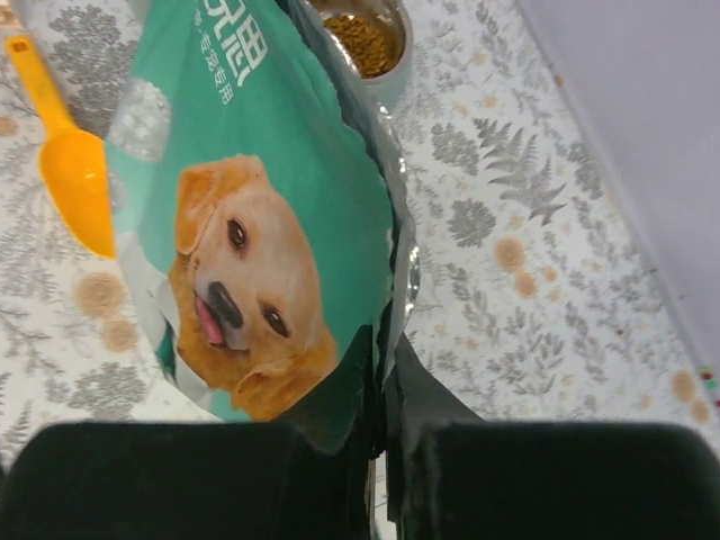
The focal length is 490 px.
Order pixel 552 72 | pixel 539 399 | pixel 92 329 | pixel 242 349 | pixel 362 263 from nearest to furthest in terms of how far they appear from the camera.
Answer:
pixel 362 263
pixel 242 349
pixel 92 329
pixel 539 399
pixel 552 72

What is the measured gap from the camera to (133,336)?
44.7 centimetres

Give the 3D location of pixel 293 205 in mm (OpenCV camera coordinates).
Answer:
(-22, -22, 166)

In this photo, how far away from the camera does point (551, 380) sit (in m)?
0.549

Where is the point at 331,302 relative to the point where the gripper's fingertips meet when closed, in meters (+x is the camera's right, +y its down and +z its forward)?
(-0.016, -0.009, 0.012)

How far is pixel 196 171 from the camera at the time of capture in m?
0.206

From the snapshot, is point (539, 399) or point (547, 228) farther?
point (547, 228)

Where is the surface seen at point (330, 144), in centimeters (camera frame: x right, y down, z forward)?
(-0.9, -3.7, 14.6)

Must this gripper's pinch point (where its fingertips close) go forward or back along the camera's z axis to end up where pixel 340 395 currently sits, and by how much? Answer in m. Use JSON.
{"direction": "back", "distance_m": 0.058}

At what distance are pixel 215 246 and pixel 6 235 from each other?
0.339 m

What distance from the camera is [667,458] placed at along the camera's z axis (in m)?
0.030

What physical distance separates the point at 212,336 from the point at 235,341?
0.061 feet

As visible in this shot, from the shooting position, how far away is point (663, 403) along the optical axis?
1.915 feet

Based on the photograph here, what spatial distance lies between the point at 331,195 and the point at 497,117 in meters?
0.509

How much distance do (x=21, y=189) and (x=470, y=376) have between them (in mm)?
468

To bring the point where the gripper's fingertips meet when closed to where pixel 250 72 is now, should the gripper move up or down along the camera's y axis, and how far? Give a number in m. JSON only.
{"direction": "up", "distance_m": 0.088}

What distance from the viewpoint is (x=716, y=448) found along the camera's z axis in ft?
1.946

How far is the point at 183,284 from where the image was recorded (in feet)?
0.763

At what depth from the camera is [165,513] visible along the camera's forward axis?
0.030m

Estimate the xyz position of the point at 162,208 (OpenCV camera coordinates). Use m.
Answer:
(-0.093, -0.029, 0.235)

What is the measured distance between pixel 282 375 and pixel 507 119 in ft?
1.691

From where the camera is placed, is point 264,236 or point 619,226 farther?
point 619,226

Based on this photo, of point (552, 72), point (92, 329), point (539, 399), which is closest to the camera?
point (92, 329)

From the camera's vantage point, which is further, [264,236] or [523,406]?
[523,406]

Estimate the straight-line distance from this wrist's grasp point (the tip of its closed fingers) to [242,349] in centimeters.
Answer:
8.3

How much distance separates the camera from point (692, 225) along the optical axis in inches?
22.39

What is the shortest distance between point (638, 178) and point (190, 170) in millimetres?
592
